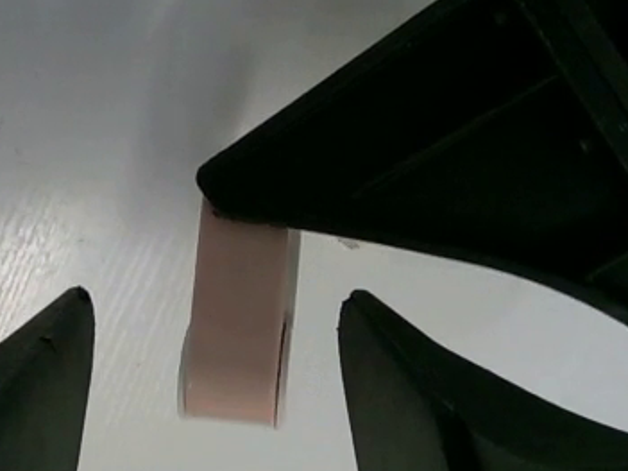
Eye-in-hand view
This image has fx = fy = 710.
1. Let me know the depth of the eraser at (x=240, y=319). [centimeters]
16.6 centimeters
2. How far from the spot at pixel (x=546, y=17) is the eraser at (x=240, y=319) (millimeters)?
91 millimeters
